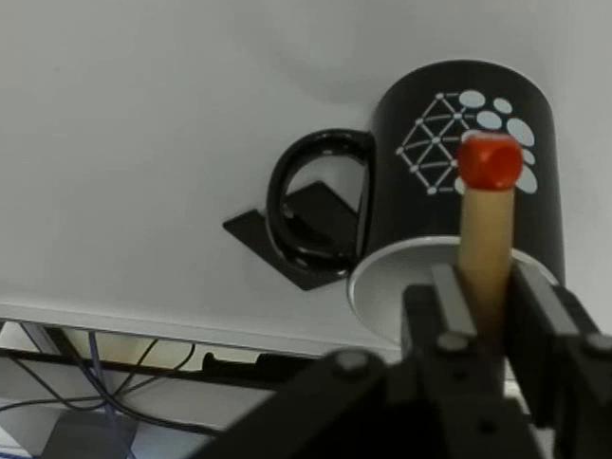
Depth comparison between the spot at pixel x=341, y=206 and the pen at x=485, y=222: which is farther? As for the spot at pixel x=341, y=206 and the pen at x=485, y=222, the farther away is the spot at pixel x=341, y=206.
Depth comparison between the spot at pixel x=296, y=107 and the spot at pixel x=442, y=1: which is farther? As for the spot at pixel x=296, y=107 and the spot at pixel x=442, y=1, the farther away is the spot at pixel x=296, y=107.
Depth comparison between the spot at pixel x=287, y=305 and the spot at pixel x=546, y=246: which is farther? As for the spot at pixel x=287, y=305 and the spot at pixel x=546, y=246, the farther away is the spot at pixel x=287, y=305.
